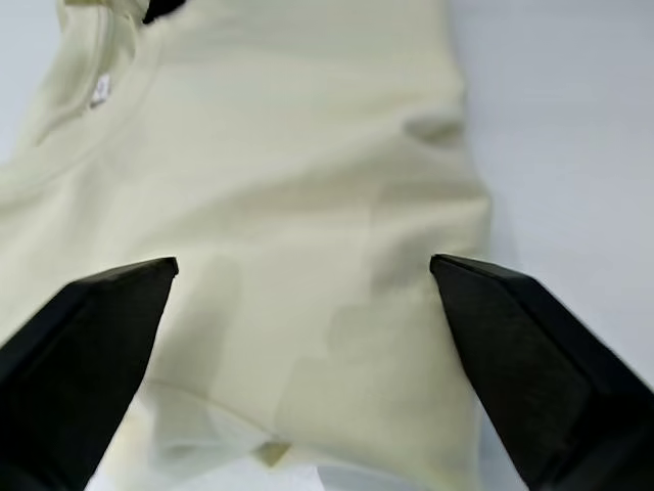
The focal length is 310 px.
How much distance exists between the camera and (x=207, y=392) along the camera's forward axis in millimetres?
96

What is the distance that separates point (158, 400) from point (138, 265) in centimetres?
4.5

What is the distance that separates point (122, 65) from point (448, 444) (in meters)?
0.256

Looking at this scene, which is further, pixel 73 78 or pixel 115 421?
pixel 73 78

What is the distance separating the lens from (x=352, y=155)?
4.41 inches

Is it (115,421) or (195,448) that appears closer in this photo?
(115,421)

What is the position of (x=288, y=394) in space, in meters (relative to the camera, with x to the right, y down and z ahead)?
(-0.011, 0.039, 0.090)

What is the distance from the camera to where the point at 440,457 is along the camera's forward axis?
0.078 metres

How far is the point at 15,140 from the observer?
0.647 ft

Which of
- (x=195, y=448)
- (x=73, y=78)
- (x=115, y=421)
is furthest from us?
(x=73, y=78)

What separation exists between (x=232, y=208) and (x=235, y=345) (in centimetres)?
5.3

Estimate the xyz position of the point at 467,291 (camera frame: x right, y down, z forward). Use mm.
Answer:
(35, 8, 77)

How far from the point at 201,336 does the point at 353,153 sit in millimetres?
82

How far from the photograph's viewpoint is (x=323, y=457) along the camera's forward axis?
8.5 cm

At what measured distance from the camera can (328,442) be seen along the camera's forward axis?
8.4cm

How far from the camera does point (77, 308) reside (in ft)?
0.199

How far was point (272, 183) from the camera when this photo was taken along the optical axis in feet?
0.388

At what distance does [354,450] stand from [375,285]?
46 millimetres

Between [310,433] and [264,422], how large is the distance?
0.046ft

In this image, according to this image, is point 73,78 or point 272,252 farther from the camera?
point 73,78

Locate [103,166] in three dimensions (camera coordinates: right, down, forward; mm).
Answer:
(-116, -49, 162)

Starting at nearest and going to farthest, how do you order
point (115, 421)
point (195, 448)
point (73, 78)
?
point (115, 421) < point (195, 448) < point (73, 78)

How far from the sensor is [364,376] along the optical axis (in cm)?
8.8
